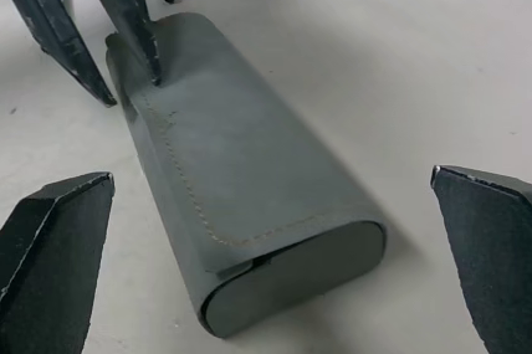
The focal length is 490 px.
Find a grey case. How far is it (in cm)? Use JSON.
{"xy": [236, 173], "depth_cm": 14.2}
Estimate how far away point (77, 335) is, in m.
0.08
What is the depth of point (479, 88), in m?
0.19
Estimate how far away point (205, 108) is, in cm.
16.7
